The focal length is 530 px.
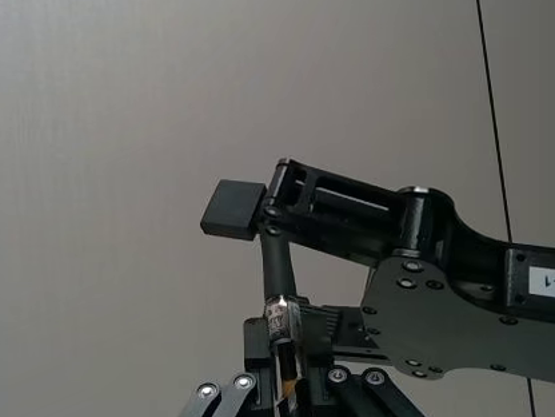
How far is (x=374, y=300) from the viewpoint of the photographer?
0.161 metres

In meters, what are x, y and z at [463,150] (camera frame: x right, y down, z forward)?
(0.172, -0.054, 0.485)

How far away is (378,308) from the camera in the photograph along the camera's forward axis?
16.5 cm

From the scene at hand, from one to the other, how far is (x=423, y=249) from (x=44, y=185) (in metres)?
0.292

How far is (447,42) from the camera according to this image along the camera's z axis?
1.572 feet

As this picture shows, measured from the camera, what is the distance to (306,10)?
427mm

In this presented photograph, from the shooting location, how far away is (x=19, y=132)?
0.348 m

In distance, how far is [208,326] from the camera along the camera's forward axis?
1.295ft

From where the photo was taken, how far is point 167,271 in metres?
0.384

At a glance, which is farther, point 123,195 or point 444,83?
point 444,83

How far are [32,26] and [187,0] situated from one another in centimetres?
11.4

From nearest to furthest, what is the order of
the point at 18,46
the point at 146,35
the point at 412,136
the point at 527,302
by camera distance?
the point at 527,302 → the point at 18,46 → the point at 146,35 → the point at 412,136

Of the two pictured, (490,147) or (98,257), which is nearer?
(98,257)

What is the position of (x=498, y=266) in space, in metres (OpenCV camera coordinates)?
(0.064, 0.016, 0.155)

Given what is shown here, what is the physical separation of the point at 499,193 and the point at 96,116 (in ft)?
1.206

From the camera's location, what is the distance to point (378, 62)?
45.2 cm

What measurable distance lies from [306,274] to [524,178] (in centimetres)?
24.8

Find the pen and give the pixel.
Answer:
(276, 269)
